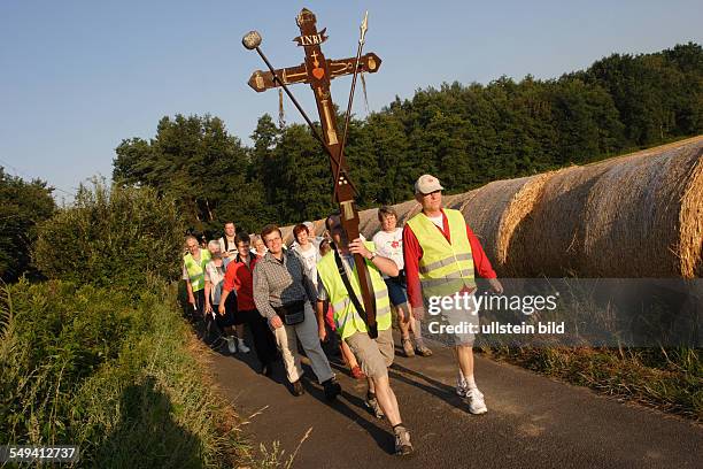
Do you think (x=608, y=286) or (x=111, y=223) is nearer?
(x=608, y=286)

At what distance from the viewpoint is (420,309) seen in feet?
16.2

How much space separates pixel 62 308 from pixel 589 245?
5.73 metres

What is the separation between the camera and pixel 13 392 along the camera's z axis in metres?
4.31

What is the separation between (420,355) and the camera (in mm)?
7324

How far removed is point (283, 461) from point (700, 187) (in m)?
4.50

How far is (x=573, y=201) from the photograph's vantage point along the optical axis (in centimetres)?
770

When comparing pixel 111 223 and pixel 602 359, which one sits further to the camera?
pixel 111 223

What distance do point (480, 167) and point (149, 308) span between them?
54080mm

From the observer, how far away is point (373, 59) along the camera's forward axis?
21.0 ft

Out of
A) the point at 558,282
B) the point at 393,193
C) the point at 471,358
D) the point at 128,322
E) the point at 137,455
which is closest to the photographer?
the point at 137,455

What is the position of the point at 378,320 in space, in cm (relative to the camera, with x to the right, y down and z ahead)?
(23, 72, 497)

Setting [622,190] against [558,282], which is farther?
[558,282]

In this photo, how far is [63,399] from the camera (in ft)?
15.2

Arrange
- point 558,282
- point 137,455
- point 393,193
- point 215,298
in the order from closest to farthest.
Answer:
point 137,455 < point 558,282 < point 215,298 < point 393,193

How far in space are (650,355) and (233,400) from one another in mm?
4299

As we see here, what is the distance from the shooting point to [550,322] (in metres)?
7.15

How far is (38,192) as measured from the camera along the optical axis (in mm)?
36688

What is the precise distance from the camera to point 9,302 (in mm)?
4883

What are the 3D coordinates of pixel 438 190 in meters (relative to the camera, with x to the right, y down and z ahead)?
(0.73, -0.37, 5.00)

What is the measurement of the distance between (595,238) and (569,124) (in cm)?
5813

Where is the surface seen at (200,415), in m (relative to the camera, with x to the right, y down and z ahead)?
(-1.28, 1.54, 5.01)

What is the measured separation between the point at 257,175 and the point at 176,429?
58.4m
